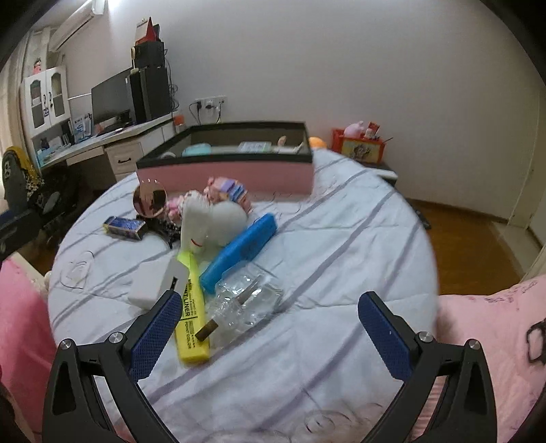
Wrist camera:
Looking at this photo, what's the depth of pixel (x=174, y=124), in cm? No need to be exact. Somewhere near 122 centimetres.
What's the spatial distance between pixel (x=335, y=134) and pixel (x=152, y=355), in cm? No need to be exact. roughly 141 centimetres
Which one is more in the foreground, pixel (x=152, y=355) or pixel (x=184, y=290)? Looks like pixel (x=152, y=355).
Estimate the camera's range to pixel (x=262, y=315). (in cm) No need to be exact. The depth is 15 centimetres.
